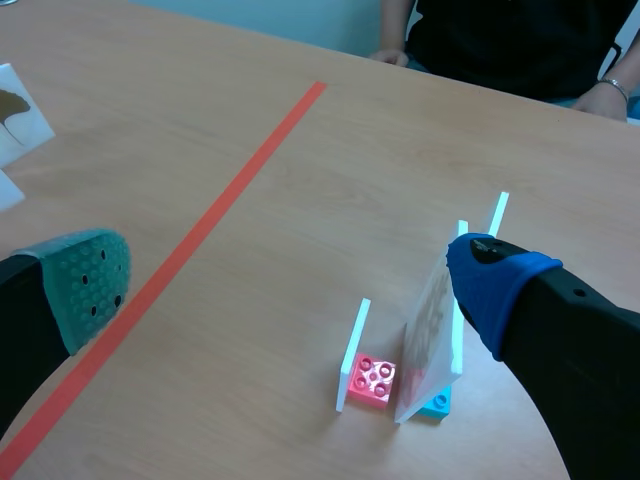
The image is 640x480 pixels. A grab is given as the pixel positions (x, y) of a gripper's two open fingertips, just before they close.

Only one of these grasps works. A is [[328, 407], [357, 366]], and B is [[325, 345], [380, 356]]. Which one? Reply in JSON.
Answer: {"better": "B", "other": "finger_hits_object"}

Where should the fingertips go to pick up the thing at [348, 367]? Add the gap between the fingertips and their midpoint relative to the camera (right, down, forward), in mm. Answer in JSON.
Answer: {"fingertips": [[336, 337], [374, 348]], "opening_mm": 28, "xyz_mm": [21, 75, 279]}

